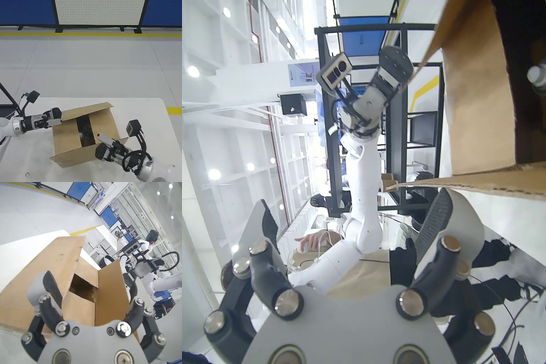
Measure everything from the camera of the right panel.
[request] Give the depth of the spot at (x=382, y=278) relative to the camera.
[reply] 76.6 centimeters.
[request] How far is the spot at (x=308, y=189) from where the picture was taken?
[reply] 578.4 centimeters.
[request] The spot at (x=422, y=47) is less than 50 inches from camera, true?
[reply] No.
